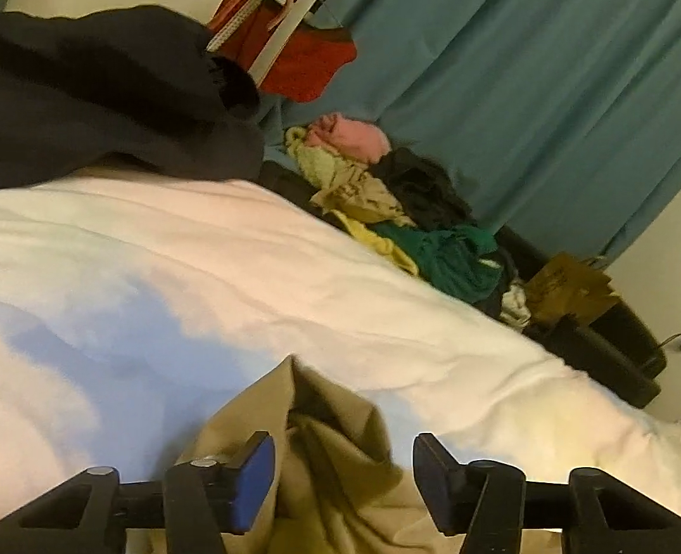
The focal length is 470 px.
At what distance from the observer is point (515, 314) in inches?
54.98

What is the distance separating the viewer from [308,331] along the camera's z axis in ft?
1.219

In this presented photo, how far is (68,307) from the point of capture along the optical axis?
238mm

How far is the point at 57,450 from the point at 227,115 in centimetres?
35.3

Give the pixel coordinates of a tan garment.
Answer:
(322, 459)

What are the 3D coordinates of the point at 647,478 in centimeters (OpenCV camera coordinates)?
(50.2, 31.1, 60.2)

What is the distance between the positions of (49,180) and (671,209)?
89.08 inches

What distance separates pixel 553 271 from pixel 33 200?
1.699m

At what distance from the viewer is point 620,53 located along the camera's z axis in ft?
4.658

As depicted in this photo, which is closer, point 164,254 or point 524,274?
point 164,254

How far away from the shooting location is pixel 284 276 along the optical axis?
1.350ft

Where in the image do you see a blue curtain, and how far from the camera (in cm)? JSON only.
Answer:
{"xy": [563, 47], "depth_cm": 140.5}

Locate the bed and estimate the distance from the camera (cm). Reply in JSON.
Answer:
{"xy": [25, 332], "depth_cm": 21.0}

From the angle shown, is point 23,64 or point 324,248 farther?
point 324,248

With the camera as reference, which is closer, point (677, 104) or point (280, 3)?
point (280, 3)

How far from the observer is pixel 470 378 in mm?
476

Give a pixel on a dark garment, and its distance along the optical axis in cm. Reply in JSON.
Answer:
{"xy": [25, 91], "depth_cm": 27.6}

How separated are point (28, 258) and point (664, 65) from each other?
209.0cm

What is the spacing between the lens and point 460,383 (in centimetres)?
45.7

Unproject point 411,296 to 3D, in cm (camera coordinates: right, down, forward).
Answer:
(8.2, 2.3, 54.6)

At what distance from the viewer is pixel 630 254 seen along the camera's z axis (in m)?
1.874
